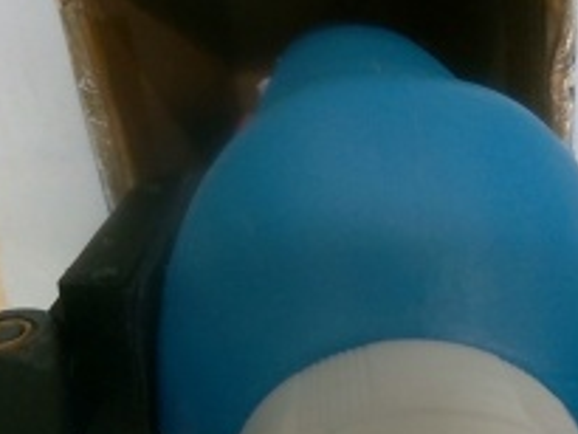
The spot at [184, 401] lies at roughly 7.4 centimetres from the camera.
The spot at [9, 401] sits 6.2 centimetres from the camera.
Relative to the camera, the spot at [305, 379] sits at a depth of 6.4 centimetres.
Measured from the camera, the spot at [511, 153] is 7.4 centimetres away.
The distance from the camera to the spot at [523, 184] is 7.3 centimetres.
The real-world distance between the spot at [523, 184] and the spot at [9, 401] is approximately 6.1 centimetres.
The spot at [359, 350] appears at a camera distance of 6.4 centimetres.
